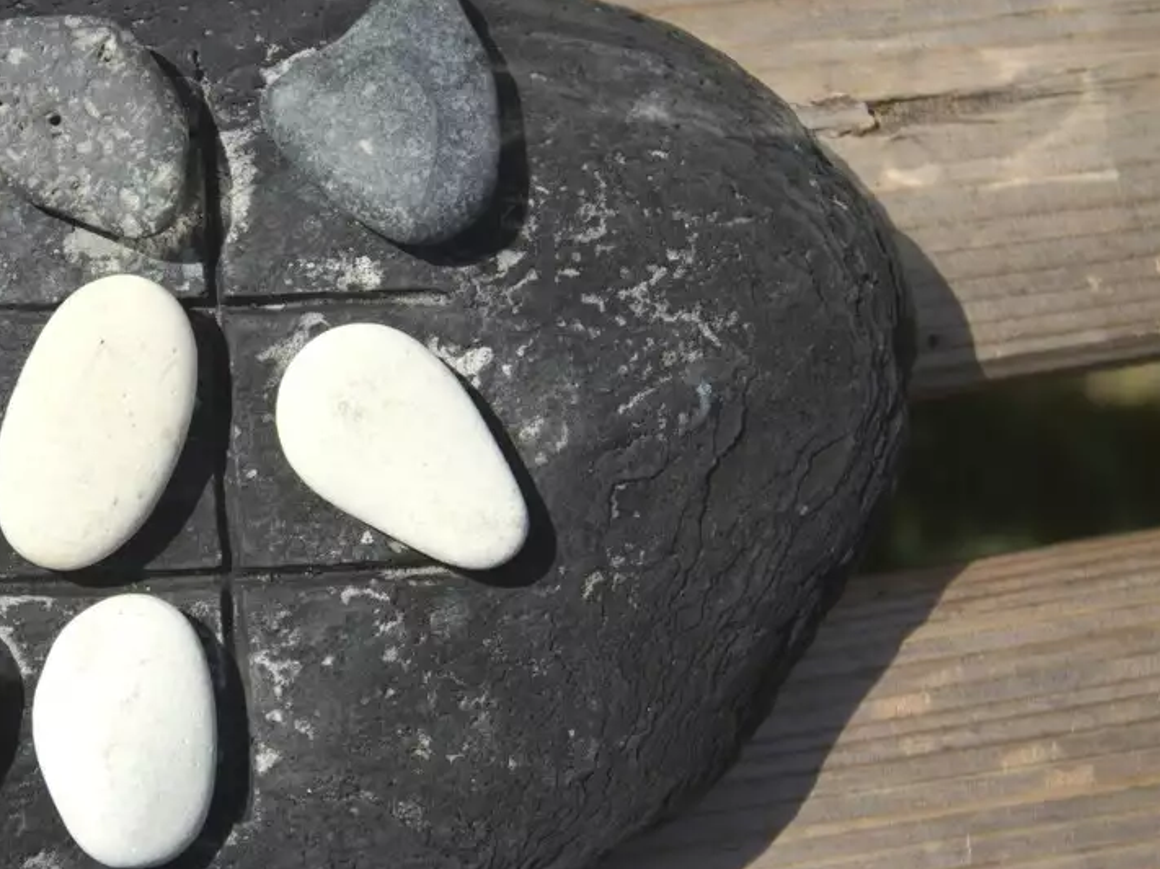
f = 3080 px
Question: What depth would a depth sensor at the camera report for the oval white pebble at (93, 421)?
Answer: approximately 18.2 inches

Question: Before I go further, how long is the oval white pebble at (93, 421)?
Answer: approximately 1.8 inches

Question: Measure the width of the oval white pebble at (93, 421) from the image.
Answer: approximately 1.0 inches

Question: From this vantage point, how far off is the dark grey pebble at (397, 116)?
Answer: approximately 18.4 inches

Question: What's the camera depth reading for the large black stone at (328, 641)?
Answer: approximately 18.7 inches

